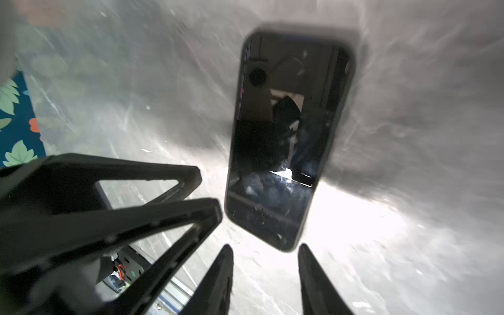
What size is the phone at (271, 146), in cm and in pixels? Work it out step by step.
Physical size ≈ 15.4 cm
Edge pixels: (246, 229), (306, 34)
Apparent size = sqrt((306 - 246)^2 + (229 - 34)^2) = 204 px
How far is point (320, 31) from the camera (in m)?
0.109
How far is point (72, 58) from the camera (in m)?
0.245
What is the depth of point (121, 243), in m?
0.066
